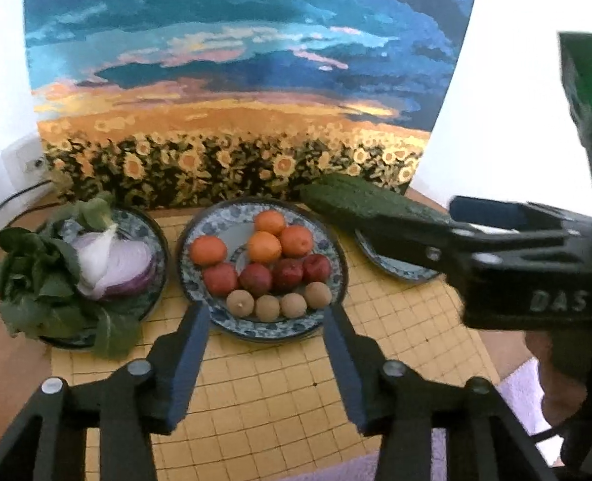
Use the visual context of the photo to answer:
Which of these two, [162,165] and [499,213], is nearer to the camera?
[499,213]

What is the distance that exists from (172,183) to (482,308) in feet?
1.048

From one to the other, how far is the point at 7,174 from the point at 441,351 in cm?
54.8

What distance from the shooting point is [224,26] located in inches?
8.41

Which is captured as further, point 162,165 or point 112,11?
point 162,165

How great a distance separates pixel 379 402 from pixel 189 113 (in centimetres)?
28.6

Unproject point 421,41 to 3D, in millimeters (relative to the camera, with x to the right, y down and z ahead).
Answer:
(154, -228, 275)

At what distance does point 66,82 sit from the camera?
18.9 cm

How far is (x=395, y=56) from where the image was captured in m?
0.285

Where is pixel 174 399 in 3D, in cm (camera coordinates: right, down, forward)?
(-3.1, 4.2, 6.7)

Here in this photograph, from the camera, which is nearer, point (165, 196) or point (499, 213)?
point (499, 213)

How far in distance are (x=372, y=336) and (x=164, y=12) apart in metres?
0.363

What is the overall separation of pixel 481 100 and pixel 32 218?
618 mm

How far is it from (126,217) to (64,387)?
0.275m

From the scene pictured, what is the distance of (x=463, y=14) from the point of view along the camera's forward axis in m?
0.255

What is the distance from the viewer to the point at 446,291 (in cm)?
35.6

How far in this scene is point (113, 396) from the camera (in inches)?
2.28

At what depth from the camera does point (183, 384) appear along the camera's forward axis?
7.7cm

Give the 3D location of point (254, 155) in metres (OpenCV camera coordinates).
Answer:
(-0.046, -0.095, 0.327)

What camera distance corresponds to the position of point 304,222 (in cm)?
35.2

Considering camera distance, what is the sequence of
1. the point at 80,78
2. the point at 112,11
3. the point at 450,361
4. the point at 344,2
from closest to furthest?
the point at 112,11, the point at 80,78, the point at 344,2, the point at 450,361

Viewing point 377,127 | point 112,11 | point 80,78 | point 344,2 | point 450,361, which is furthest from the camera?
point 377,127

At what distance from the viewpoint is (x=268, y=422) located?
21.9cm
